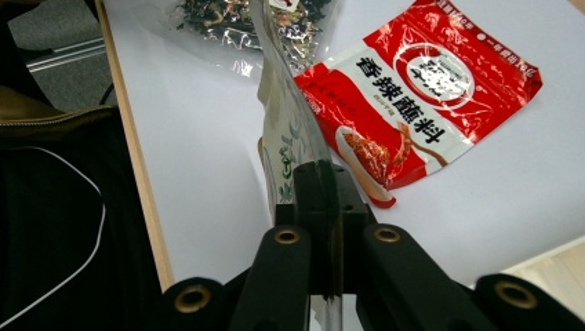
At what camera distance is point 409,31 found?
322 mm

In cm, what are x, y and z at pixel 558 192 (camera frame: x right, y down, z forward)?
(23.0, 2.3, 25.7)

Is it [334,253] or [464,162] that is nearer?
[334,253]

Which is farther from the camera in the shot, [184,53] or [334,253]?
[184,53]

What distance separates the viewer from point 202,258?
0.235m

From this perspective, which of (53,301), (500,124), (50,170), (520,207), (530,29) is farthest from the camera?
(530,29)

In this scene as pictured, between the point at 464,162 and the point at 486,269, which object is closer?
the point at 486,269

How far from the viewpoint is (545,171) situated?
265 millimetres

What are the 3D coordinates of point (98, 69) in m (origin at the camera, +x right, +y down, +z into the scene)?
(-0.763, -0.378, 1.173)

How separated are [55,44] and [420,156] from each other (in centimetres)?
152.9

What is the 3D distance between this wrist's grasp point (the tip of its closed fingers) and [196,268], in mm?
163

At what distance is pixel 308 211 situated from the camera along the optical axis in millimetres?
78

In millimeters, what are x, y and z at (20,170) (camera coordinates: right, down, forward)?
(-263, 5, 287)

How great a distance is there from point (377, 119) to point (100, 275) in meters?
0.277

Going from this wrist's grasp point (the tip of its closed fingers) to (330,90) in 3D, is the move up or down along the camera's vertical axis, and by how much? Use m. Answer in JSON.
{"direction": "up", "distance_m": 0.074}

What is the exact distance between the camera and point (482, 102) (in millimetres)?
288

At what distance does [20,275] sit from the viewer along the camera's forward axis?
8.61 inches

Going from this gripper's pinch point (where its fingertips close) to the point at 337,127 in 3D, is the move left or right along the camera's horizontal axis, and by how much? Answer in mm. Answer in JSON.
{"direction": "right", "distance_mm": 30}

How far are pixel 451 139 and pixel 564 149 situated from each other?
4.11 inches

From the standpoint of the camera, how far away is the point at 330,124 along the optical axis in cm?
25.9

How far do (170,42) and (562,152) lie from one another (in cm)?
40.4

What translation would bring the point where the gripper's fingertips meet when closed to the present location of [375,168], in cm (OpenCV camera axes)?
(5.9, -0.4, 13.2)

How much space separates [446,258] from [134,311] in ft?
0.880

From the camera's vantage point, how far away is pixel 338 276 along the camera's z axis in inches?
2.89

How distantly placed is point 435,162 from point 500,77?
0.119 meters

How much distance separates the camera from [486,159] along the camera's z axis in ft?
0.885

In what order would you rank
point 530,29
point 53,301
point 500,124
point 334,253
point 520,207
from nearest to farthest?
point 334,253 < point 53,301 < point 520,207 < point 500,124 < point 530,29
